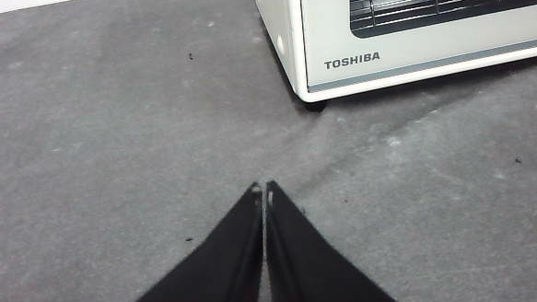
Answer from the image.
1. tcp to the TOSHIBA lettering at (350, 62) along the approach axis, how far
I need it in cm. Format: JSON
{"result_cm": 18.1}
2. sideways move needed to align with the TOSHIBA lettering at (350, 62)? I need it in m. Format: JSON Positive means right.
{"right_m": 0.063}
